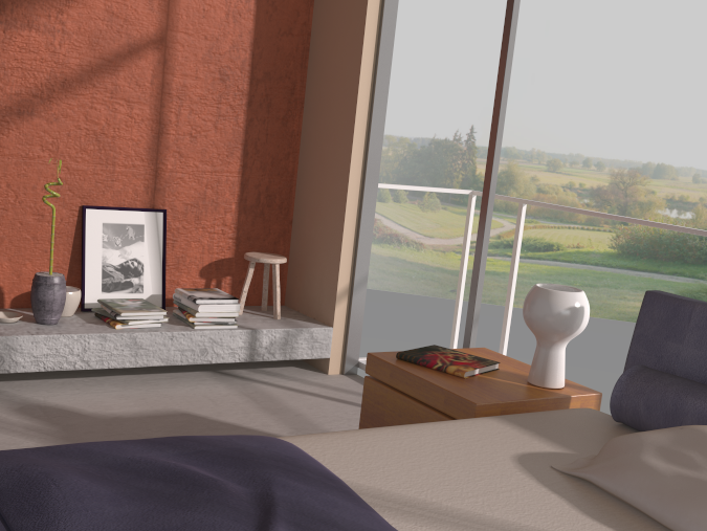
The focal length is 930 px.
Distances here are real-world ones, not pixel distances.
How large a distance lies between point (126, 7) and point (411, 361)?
265 cm

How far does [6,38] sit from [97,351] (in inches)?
62.6

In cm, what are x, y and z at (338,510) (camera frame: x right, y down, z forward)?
(-3, 50, 189)

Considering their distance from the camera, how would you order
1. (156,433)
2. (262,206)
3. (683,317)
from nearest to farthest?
(683,317) → (156,433) → (262,206)

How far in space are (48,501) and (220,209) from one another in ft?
12.0

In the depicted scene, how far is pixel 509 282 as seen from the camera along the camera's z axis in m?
5.23

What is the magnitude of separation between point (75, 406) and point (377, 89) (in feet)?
7.39

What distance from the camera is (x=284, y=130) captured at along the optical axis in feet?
17.8

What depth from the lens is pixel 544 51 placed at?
21116 millimetres

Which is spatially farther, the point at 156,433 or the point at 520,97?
the point at 520,97

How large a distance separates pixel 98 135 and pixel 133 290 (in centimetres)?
84

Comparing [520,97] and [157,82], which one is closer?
[157,82]

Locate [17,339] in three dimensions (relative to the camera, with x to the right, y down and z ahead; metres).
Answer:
(-1.54, 0.34, 4.24)

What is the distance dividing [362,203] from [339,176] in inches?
7.9

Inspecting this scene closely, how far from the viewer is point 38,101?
4667 millimetres

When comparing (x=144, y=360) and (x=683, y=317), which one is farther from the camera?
(x=144, y=360)

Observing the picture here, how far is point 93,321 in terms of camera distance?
4.69 metres

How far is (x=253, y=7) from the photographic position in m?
5.19

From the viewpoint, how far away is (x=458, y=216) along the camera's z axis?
21847 millimetres

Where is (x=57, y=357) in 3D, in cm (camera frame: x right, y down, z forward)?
(-139, 43, 436)

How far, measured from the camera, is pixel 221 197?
17.3 feet

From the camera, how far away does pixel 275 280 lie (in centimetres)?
519

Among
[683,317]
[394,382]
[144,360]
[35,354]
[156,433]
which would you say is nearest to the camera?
[683,317]
